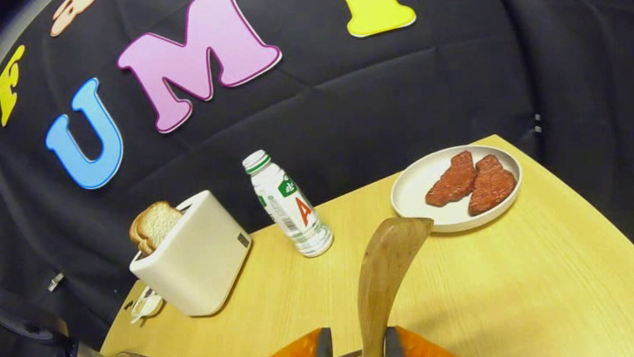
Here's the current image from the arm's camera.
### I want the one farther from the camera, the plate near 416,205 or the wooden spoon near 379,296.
the plate

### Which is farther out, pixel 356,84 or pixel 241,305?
pixel 356,84

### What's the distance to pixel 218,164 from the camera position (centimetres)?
66.3 cm

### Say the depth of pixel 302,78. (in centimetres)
58.3 cm

